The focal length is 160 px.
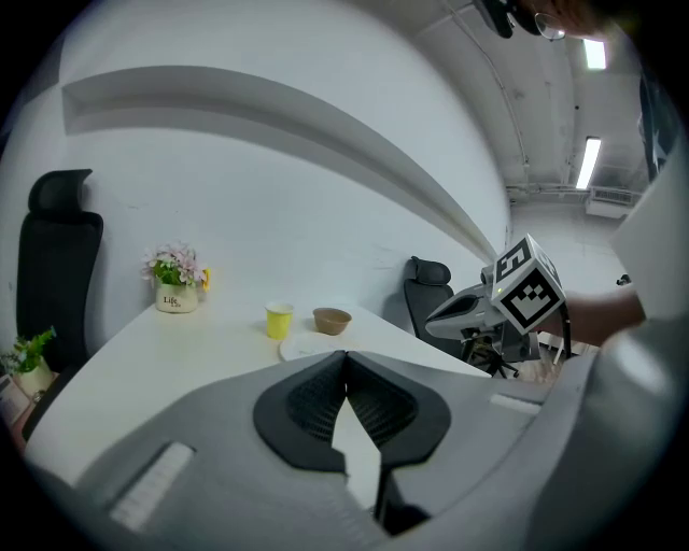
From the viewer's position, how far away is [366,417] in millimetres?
82

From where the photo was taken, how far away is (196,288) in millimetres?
382

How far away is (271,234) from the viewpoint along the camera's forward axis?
54.5 cm

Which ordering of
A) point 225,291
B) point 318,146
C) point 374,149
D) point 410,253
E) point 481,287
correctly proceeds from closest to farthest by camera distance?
point 481,287, point 225,291, point 318,146, point 374,149, point 410,253

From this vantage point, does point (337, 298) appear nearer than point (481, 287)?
No

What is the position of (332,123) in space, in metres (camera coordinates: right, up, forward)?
(-0.049, 0.585, 0.496)

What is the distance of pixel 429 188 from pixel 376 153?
0.431 m

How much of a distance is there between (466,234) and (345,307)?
1589mm

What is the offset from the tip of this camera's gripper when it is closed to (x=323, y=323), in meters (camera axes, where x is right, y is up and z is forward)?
(-0.066, -0.084, 0.321)

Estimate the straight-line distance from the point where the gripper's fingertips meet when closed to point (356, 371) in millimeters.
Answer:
20

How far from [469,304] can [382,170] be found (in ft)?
2.619

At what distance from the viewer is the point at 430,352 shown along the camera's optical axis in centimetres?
40.8

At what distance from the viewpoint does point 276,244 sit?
56.0 centimetres

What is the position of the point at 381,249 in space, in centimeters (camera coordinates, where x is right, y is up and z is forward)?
(19.2, 12.7, 83.0)

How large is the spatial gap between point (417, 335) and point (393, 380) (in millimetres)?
786

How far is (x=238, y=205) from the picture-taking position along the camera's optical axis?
0.467 meters

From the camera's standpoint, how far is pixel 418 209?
95.0 cm

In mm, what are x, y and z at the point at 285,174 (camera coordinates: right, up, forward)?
(-218, 365, 528)

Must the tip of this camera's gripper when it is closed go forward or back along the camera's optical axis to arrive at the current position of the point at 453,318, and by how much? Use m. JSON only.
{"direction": "forward", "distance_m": 0.091}

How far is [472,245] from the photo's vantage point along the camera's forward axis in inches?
63.04

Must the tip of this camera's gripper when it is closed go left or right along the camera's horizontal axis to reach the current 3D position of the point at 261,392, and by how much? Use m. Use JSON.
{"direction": "left", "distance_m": 0.044}

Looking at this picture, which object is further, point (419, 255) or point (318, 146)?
point (419, 255)

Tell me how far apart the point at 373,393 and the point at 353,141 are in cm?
82.8

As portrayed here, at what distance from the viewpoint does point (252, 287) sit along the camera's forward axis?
0.537m

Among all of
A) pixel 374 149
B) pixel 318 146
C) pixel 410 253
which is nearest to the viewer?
pixel 318 146

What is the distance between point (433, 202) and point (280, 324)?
1.214m

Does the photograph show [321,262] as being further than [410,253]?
No
